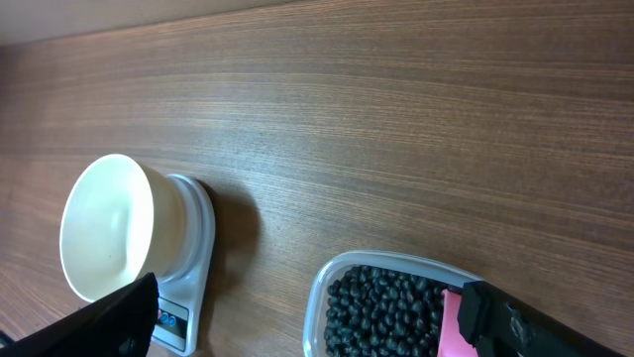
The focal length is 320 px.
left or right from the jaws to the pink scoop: right
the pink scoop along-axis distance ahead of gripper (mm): 82
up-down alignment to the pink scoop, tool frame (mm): down: 113
